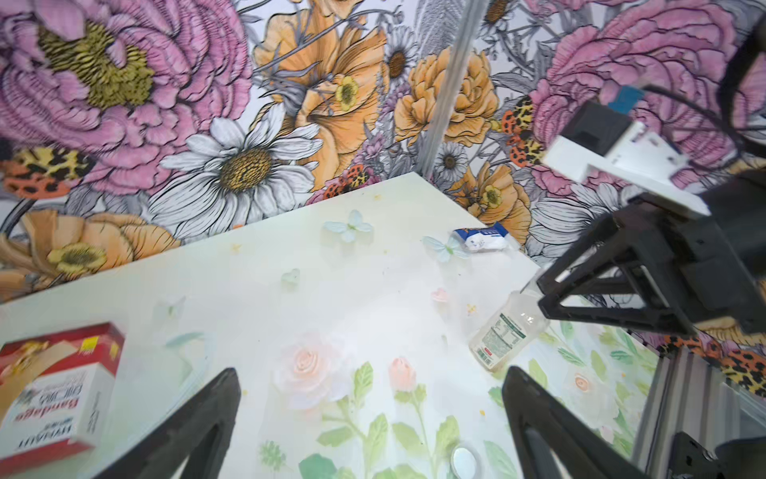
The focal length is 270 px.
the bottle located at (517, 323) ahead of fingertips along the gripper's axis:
219 mm
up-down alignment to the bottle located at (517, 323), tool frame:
190 mm down
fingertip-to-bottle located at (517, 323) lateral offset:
200 mm to the right
